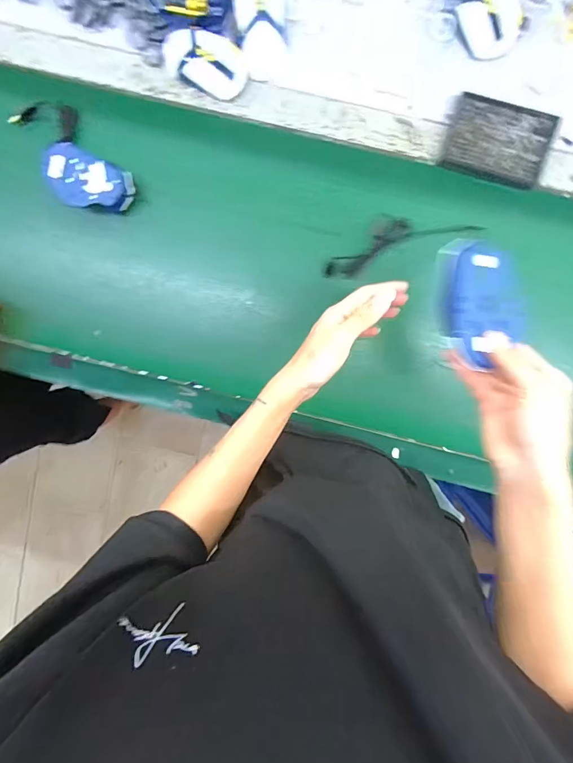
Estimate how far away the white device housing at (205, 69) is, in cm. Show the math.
Edge pixels: (165, 39), (246, 83)
Physical size ≈ 12.8 cm
Size in the image = sqrt((246 - 165)^2 + (83 - 39)^2) = 92 px
Focal length ≈ 390 px
Depth = focal length * physical size / size in the image = 390 * 12.8 / 92 = 54.3 cm
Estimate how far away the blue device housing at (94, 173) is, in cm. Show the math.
Edge pixels: (42, 159), (131, 205)
Physical size ≈ 14.6 cm
Size in the image = sqrt((131 - 42)^2 + (205 - 159)^2) = 100 px
Depth = focal length * physical size / size in the image = 390 * 14.6 / 100 = 56.9 cm
